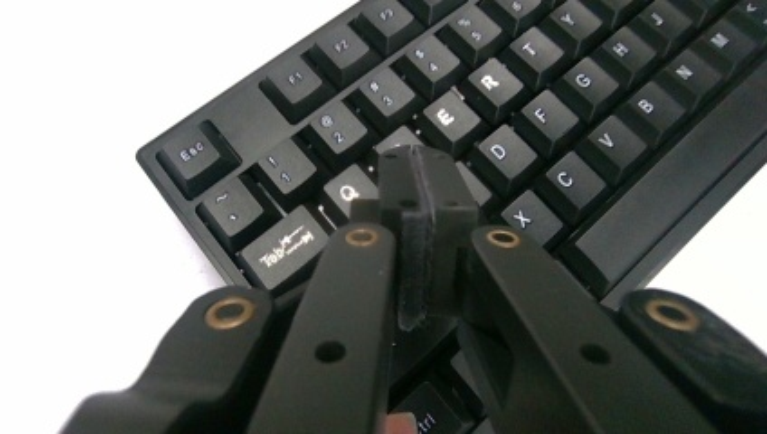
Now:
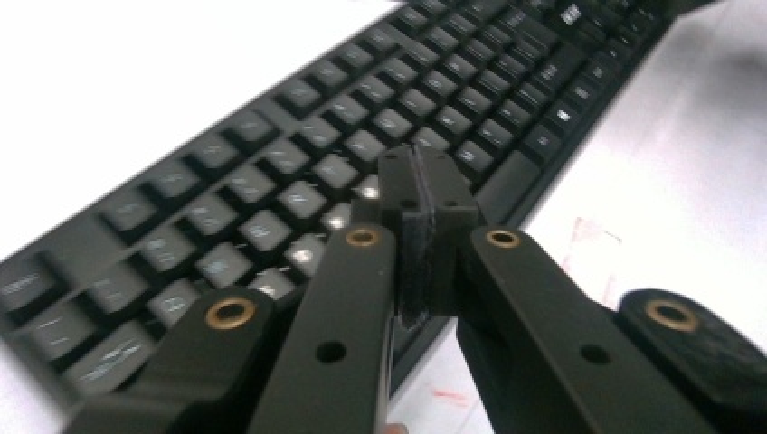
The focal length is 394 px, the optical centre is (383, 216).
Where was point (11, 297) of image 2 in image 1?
[182, 165]
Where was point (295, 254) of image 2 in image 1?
[486, 149]
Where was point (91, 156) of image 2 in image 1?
[241, 23]
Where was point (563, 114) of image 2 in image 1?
out of view
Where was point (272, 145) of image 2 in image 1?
[455, 13]
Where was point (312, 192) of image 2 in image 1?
[506, 75]
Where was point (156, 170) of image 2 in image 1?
[321, 36]
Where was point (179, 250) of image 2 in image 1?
[352, 131]
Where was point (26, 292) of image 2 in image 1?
[194, 161]
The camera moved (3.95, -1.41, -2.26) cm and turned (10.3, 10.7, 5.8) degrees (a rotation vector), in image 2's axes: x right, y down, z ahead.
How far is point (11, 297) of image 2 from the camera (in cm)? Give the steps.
In image 1: (182, 165)
Lens distortion: small
With the camera's turn undone = (182, 165) rotated by (-10.3, -10.7, -5.8) degrees = (78, 261)
Parallax in x = 78 - 11 = 67 px
Pixels from centre = 78 - 383 = -305 px
Depth = (focal length * move right - pixels from centre * move ahead) / parallax = (394 * 3.95 - (-305) * (-2.26)) / 67 = (1556.3 - 689.3) / 67 = 867 / 67 = 12.9 cm
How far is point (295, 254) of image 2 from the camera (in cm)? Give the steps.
In image 1: (486, 149)
Lens distortion: small
With the camera's turn undone = (486, 149) rotated by (-10.3, -10.7, -5.8) degrees = (406, 215)
Parallax in x = 406 - 295 = 111 px
Pixels from centre = 406 - 383 = 23 px
Depth = (focal length * move right - pixels from centre * move ahead) / parallax = (394 * 3.95 - 23 * (-2.26)) / 111 = (1556.3 - (-51.98)) / 111 = 1608.28 / 111 = 14.5 cm
